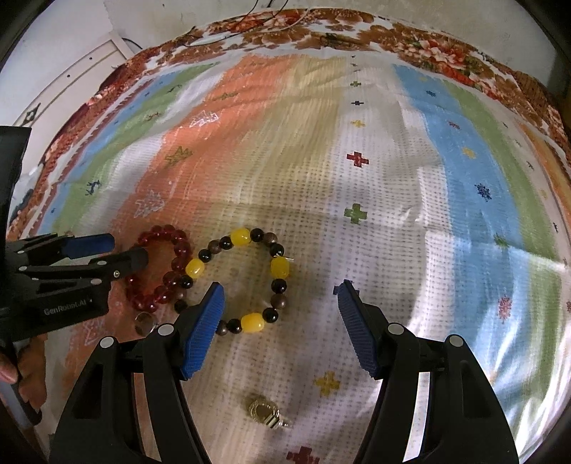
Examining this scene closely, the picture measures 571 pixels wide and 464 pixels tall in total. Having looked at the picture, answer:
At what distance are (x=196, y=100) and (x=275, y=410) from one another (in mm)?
385

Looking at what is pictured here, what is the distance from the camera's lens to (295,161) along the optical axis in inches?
7.13

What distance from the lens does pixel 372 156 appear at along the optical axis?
17.5 centimetres

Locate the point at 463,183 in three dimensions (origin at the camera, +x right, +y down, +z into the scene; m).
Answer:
(0.168, -0.047, 0.152)

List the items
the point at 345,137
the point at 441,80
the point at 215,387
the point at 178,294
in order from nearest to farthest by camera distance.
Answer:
the point at 215,387 → the point at 178,294 → the point at 345,137 → the point at 441,80

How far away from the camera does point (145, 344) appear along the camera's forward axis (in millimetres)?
62

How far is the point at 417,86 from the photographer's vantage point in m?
0.26

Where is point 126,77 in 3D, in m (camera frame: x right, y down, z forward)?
(-0.578, -0.570, 0.486)

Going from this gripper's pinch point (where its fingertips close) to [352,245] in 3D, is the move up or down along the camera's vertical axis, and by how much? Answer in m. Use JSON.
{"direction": "up", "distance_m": 0.029}

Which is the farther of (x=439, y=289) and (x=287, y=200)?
(x=287, y=200)

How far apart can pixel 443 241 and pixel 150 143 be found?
1.102 ft

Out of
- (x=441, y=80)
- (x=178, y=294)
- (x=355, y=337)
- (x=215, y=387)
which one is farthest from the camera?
(x=441, y=80)

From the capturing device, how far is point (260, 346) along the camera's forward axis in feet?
0.39

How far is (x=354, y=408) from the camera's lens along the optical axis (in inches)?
3.62

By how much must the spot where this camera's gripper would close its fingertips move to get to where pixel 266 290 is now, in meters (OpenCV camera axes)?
(-0.013, -0.001, 0.006)

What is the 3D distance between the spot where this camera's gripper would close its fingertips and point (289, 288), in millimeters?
4

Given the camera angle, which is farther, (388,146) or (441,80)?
(441,80)

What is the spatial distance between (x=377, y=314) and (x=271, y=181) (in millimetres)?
127

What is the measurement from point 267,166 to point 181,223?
0.09 m

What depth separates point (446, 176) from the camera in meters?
0.16

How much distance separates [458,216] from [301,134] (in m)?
0.16

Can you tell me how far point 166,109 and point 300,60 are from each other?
25.7cm

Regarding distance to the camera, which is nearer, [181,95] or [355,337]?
[355,337]

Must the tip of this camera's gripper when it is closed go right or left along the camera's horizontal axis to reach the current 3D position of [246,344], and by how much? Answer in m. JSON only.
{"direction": "left", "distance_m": 0.024}

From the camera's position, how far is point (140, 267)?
0.455 feet

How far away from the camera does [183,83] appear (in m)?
0.33

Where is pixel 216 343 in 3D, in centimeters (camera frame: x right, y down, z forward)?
(-4.2, 6.8, 12.0)
